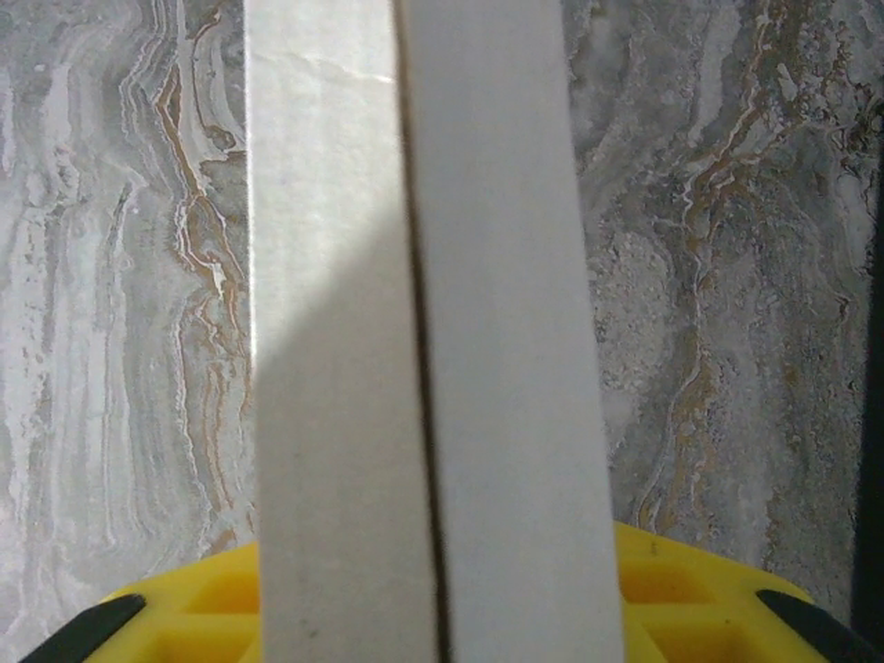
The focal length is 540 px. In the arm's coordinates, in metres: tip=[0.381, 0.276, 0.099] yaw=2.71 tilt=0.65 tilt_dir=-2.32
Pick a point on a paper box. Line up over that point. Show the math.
Paper box: at (428, 344)
Where the gripper would land: (449, 536)
Gap right in the image ≈ -0.013 m
Gap up in the image ≈ 0.027 m
Image right, in the arm's axes = (cos(yaw), sin(yaw)) = (cos(2.71), sin(2.71)) = (-0.908, 0.418)
Image up, in the arm's axes = (-sin(yaw), cos(yaw)) = (-0.418, -0.908)
Move = gap right × image right + gap up × image up = -0.013 × (-0.908, 0.418) + 0.027 × (-0.418, -0.908) = (0.001, -0.030) m
New position = tip + move = (0.381, 0.276) + (0.001, -0.030) = (0.382, 0.246) m
Distance to move = √(0.001² + (-0.030)²) = 0.030 m
Already lined up (within 0.02 m)? 0.030 ≥ 0.02, so no
